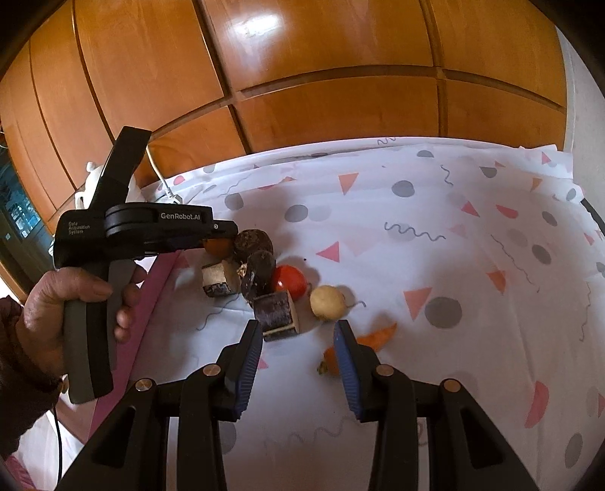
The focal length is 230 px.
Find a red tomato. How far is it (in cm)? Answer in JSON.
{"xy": [288, 278], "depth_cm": 18.6}
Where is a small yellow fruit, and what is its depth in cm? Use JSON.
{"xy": [326, 299], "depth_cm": 16.6}
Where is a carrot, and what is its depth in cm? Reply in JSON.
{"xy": [379, 338], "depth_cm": 14.4}
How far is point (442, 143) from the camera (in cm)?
31.3
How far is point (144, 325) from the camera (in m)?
0.196
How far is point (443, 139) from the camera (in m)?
0.313
